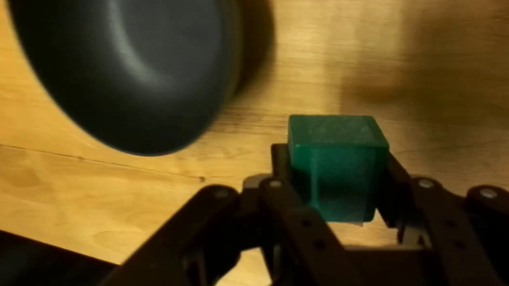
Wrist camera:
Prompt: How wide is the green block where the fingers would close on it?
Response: 38mm

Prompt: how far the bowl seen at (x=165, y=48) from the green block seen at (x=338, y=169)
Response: 216mm

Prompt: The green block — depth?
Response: 142mm

